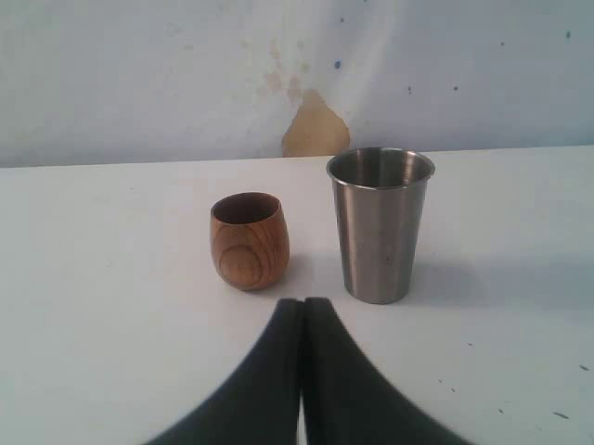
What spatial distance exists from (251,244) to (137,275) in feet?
0.459

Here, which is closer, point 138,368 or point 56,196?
point 138,368

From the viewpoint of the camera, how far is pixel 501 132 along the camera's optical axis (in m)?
0.704

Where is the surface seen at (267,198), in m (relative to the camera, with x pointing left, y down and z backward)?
(0.026, -0.003, -0.431)

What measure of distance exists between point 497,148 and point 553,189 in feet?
0.512

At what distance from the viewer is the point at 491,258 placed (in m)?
0.450

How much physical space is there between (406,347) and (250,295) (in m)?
0.143

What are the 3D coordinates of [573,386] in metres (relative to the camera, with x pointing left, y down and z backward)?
(-0.187, 0.124, -0.310)

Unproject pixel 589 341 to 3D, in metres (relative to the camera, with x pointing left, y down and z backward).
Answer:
(-0.220, 0.105, -0.345)

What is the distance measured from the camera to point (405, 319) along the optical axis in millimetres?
377

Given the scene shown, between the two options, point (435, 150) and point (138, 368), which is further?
point (435, 150)

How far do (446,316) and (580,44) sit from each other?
49.2 cm

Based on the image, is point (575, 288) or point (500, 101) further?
point (500, 101)

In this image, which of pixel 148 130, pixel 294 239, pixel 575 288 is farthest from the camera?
pixel 148 130

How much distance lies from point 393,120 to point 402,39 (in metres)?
0.118

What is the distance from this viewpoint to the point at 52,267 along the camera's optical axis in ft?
1.536

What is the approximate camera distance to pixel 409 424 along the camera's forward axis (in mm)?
65

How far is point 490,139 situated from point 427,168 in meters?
0.396

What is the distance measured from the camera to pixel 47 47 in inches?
25.98

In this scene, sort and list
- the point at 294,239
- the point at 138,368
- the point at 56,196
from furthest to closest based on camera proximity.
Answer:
the point at 56,196
the point at 294,239
the point at 138,368

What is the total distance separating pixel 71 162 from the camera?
74.4 cm

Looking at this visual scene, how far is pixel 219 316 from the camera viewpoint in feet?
1.280

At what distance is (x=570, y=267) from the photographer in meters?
0.429
